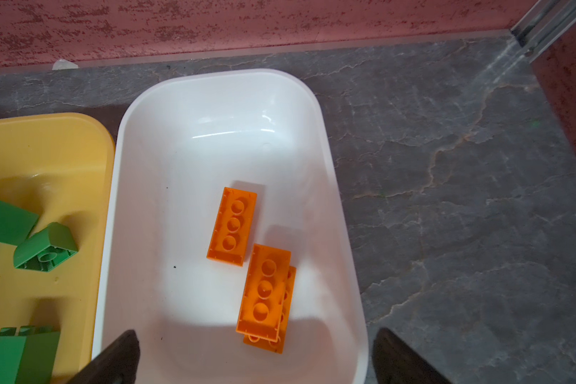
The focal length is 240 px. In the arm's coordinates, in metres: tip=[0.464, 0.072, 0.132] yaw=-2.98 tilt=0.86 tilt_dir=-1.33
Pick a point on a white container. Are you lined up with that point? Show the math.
White container: pixel (196, 370)
Spot straight below the gripper: (260, 329)
Offset right in the image: about -0.052 m
Offset up in the image: about -0.029 m
Image right, in the arm's axes = (cos(yaw), sin(yaw)) = (cos(-2.98), sin(-2.98)) = (-0.987, -0.161)
Image up, in the arm's axes = (-sin(yaw), cos(yaw)) = (0.161, -0.987)
Move = offset right * image right + offset up * image up = -0.052 * (-0.987, -0.161) + (-0.029) * (0.161, -0.987) = (0.047, 0.037) m
Target = tip + move = (0.464, 0.072) + (0.047, 0.037) = (0.511, 0.109) m
Length of the move = sqrt(0.047^2 + 0.037^2) = 0.060 m
Lined up (within 0.02 m)? 0.060 >= 0.02, so no
